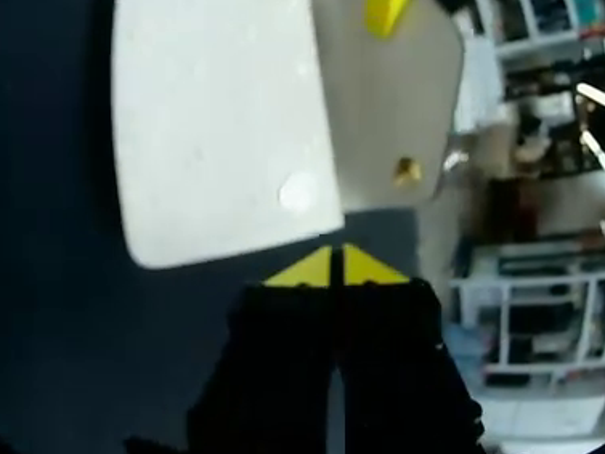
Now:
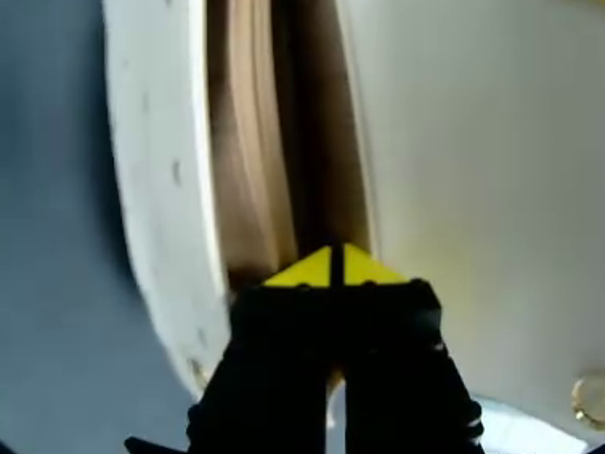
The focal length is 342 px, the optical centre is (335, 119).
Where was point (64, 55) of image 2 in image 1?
[113, 40]
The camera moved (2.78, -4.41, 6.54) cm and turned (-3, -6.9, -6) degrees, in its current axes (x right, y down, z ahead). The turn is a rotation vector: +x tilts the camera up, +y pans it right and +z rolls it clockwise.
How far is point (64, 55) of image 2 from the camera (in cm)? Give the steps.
Same point in image 1: (113, 40)
Lens distortion: too large to triangulate
Depth ≈ 14.2 cm
